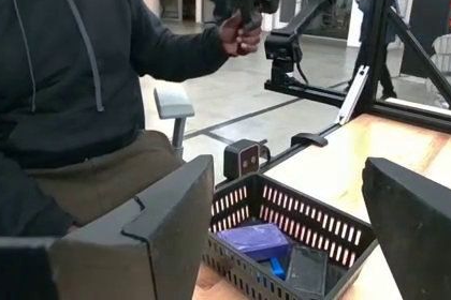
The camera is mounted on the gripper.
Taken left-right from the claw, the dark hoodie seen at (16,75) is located 30.1 centimeters left.
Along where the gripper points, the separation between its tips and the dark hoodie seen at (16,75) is 31.6 centimeters.
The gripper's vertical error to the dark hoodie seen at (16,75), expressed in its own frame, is 5.5 centimeters down.
